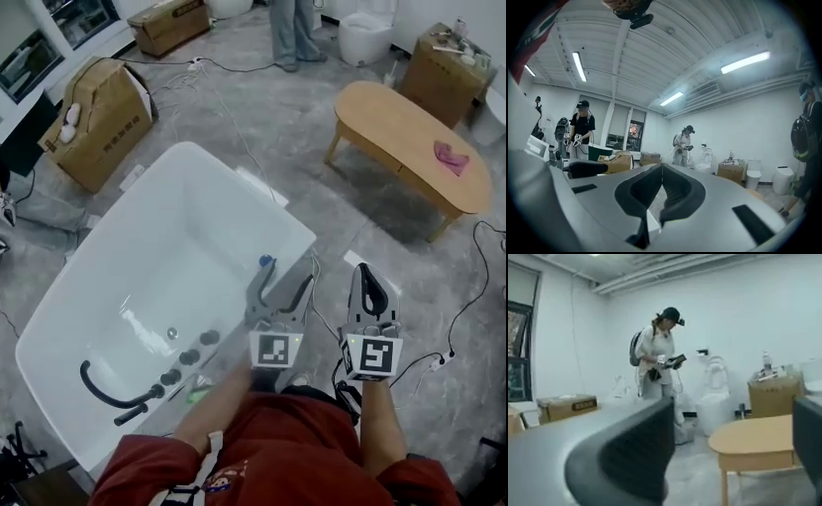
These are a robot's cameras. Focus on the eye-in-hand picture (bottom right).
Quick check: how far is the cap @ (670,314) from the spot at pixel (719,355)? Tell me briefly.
I'd say 1.25 m.

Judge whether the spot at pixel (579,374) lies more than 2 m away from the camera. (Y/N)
Y

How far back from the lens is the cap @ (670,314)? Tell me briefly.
Approximately 1.83 m.

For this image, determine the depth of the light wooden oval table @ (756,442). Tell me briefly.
Depth: 1.00 m.

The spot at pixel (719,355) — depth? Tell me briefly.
About 2.76 m from the camera.

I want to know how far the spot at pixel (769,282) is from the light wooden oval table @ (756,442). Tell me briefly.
Best guess: 2.32 m.

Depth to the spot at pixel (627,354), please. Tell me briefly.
The camera is 3.74 m from the spot at pixel (627,354).

